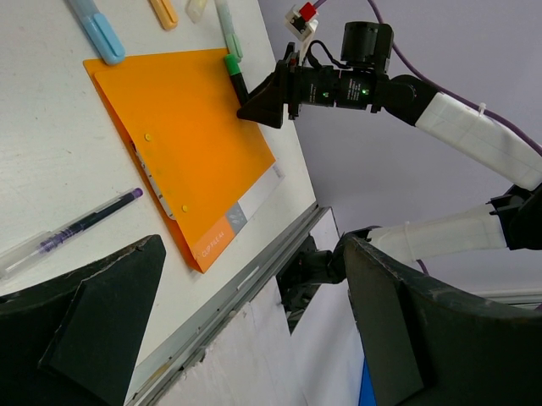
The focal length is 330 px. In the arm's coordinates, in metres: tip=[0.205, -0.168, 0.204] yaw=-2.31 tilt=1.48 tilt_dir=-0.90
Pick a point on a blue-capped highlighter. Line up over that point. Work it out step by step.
Blue-capped highlighter: pixel (95, 23)
Where the gripper would land: (25, 291)
Error right in the picture ≈ -0.033 m (as if seen from straight overhead; perspective puts the point's pixel right of the landing spot)
Error up in the picture ≈ 0.245 m
Picture right, in the arm's axes = (cos(yaw), sin(yaw)) = (cos(-2.31), sin(-2.31)) = (-0.674, -0.739)
Picture up, in the arm's axes = (-sin(yaw), cos(yaw)) = (0.739, -0.674)
Move = error right * picture right + error up * picture up = -0.033 * (-0.674, -0.739) + 0.245 * (0.739, -0.674) = (0.203, -0.141) m
New position = tip + move = (0.205, -0.168) + (0.203, -0.141) = (0.408, -0.309) m
Length of the move = sqrt(0.203^2 + (-0.141)^2) = 0.247 m
Lined up before the move (within 0.02 m)? 0.247 >= 0.02, so no
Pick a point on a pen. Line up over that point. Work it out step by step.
Pen: pixel (29, 253)
Where the gripper would land: (25, 291)
Error right in the picture ≈ -0.007 m
Error up in the picture ≈ 0.025 m
Picture right, in the arm's axes = (cos(yaw), sin(yaw)) = (cos(-2.31), sin(-2.31)) = (-0.674, -0.739)
Picture up, in the arm's axes = (-sin(yaw), cos(yaw)) = (0.739, -0.674)
Move = error right * picture right + error up * picture up = -0.007 * (-0.674, -0.739) + 0.025 * (0.739, -0.674) = (0.023, -0.012) m
New position = tip + move = (0.205, -0.168) + (0.023, -0.012) = (0.228, -0.180) m
Length of the move = sqrt(0.023^2 + (-0.012)^2) = 0.026 m
Lined up before the move (within 0.02 m)? 0.026 >= 0.02, so no
